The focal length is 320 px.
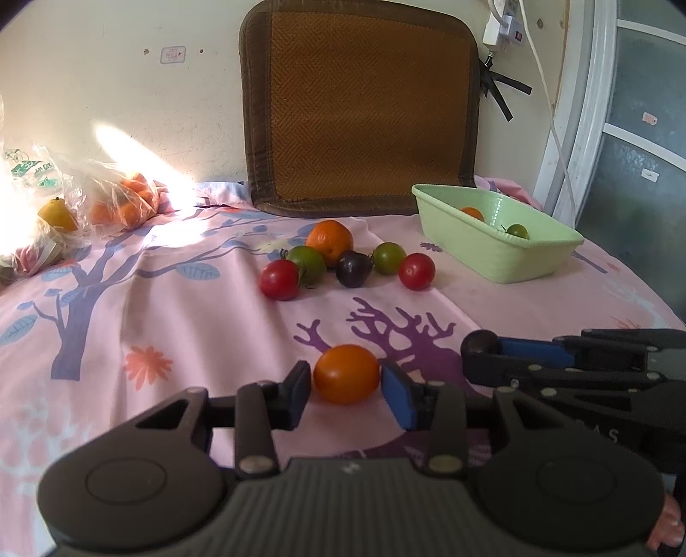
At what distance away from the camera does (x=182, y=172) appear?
0.382 meters

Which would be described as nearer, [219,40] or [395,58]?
[219,40]

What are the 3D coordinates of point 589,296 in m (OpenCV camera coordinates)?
(0.278, 0.002, 0.296)

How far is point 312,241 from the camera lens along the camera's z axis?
256 mm

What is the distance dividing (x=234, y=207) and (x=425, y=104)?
0.331 metres

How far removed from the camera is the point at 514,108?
0.511 meters

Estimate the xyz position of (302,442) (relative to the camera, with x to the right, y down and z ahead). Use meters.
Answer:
(-0.022, 0.068, 0.134)

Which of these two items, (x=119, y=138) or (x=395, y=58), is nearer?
(x=119, y=138)

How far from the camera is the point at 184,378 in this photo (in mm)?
151

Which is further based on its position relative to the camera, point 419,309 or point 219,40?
point 219,40

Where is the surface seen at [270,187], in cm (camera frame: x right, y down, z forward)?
(-11.3, -15.2, 42.6)

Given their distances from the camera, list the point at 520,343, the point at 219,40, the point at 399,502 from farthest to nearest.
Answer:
1. the point at 219,40
2. the point at 520,343
3. the point at 399,502

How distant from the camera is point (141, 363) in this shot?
5.98 inches

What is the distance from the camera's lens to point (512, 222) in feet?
1.303

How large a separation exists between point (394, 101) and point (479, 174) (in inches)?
9.99

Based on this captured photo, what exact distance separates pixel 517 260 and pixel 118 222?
1.378 feet

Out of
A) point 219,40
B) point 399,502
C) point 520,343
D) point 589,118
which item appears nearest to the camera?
point 399,502

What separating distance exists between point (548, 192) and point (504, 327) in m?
0.593

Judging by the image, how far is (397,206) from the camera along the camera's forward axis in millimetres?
432

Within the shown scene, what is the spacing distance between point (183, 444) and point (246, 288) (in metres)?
0.173

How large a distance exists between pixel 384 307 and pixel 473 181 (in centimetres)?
43.6

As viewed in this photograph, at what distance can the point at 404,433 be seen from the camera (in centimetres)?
14.6

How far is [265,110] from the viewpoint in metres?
0.368
